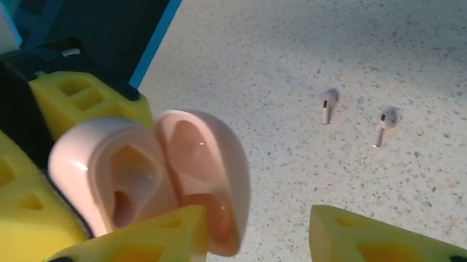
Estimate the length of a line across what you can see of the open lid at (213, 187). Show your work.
Actual size ≈ 4.2 cm
Edge pixels: (188, 110), (236, 253)
Size in the image = √((236 − 188)² + (253 − 110)²) = 151 px
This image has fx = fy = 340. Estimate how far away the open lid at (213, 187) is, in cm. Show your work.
Distance = focal length × actual size / size in the image = 340 × 4.2 / 151 = 9.5 cm
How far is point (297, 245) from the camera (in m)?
0.313
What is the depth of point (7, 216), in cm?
7.8
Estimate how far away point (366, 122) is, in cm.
30.9
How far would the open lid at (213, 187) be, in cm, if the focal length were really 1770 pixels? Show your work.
Distance = focal length × actual size / size in the image = 1770 × 4.2 / 151 = 49.2 cm
